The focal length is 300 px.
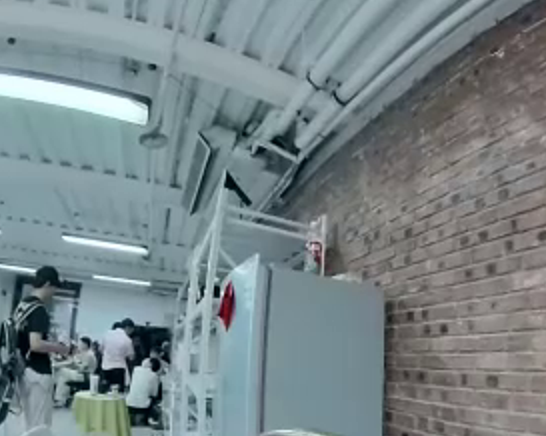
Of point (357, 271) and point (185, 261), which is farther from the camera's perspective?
point (185, 261)

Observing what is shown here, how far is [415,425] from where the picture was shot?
843 mm

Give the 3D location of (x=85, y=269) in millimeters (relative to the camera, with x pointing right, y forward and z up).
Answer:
(-3358, 5185, -734)

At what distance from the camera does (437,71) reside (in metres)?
1.328

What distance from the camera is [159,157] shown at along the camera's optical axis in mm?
3055

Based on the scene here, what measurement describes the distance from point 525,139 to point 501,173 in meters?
0.141

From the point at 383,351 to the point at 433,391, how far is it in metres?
0.254

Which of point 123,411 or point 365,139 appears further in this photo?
point 123,411

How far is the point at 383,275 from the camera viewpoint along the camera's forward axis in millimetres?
1276

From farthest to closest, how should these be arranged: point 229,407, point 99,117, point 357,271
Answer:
point 99,117 > point 357,271 > point 229,407

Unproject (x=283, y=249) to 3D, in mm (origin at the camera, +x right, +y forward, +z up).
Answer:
(61, 1967, -196)

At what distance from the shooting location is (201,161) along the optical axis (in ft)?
8.395

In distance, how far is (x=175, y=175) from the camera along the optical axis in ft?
11.106

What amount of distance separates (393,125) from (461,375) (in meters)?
1.277

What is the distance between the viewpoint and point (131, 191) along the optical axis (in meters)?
3.665

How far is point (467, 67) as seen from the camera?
3.756ft

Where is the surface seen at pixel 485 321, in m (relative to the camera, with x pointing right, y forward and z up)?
(0.648, 0.740, -0.293)

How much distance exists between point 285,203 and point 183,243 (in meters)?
3.085

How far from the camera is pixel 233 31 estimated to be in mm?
1823

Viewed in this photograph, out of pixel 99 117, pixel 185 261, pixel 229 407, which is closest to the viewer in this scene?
pixel 229 407

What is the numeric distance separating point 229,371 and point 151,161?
2.613m

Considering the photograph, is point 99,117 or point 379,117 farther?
point 99,117

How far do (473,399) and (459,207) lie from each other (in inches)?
27.04
